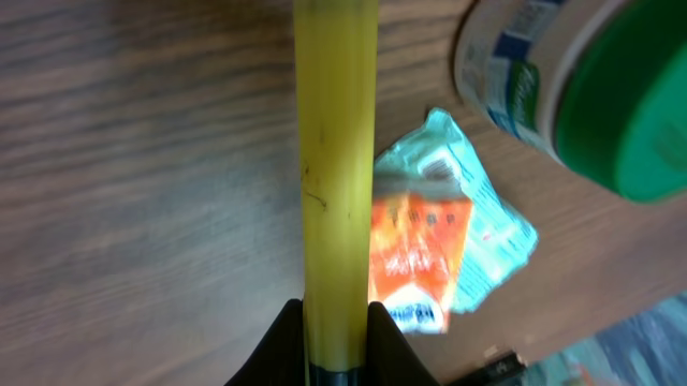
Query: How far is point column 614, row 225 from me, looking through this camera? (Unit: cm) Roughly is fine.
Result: Depth: 30 centimetres.
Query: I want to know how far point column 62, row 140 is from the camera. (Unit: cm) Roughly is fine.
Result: Looks like 12 centimetres.
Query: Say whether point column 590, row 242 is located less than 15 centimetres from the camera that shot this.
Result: No
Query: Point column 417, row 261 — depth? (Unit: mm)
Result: 154 millimetres from the camera.
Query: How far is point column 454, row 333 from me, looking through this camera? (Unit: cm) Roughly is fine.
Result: 30 centimetres or so.
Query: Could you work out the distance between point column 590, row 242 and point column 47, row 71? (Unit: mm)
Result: Just about 374 millimetres.
